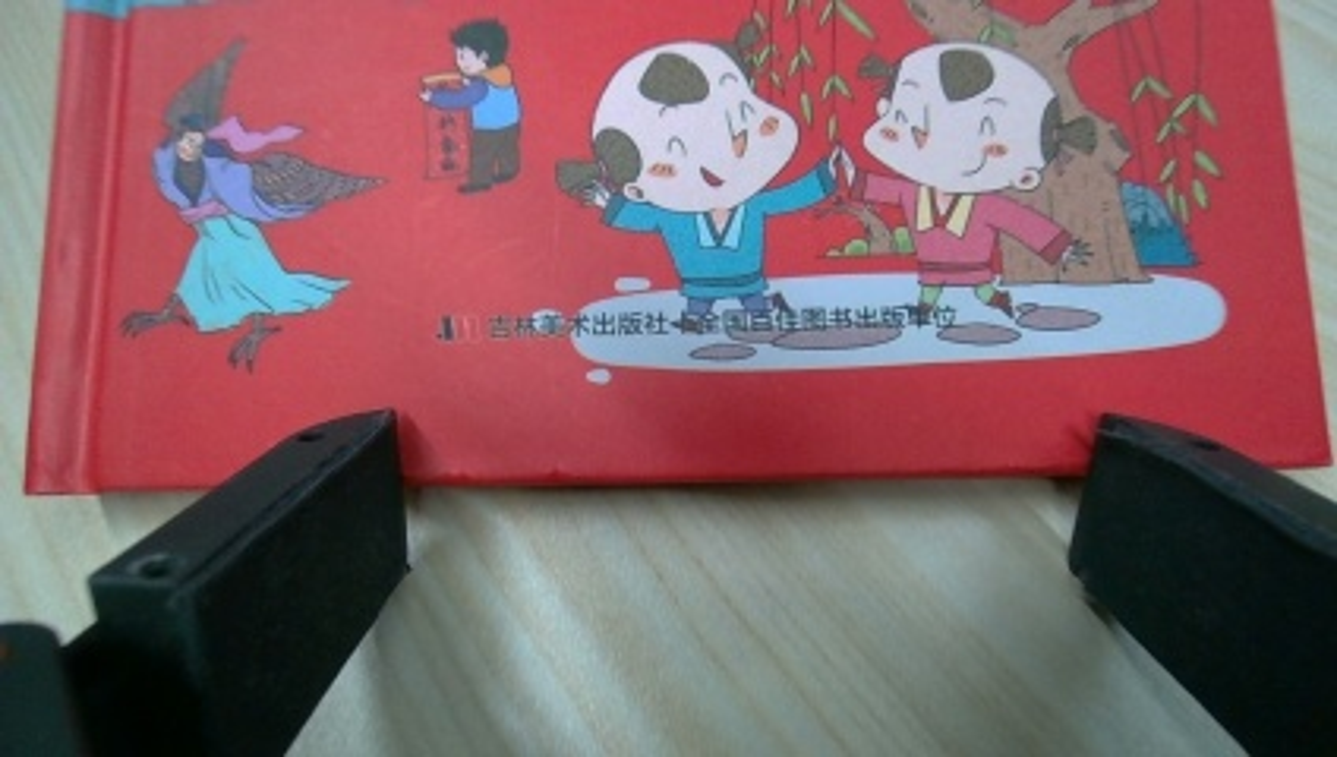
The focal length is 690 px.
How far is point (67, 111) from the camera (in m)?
0.10
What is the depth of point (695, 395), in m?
0.09
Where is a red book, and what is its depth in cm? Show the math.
Pixel: (748, 241)
Edges: (48, 246), (1300, 246)
Size in pixels = 1300 - 48 = 1252 px
True size ≈ 17.3 cm
Distance = focal length · true size / size in pixels = 690 · 17.3 / 1252 = 9.5 cm
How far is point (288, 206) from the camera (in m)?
0.10
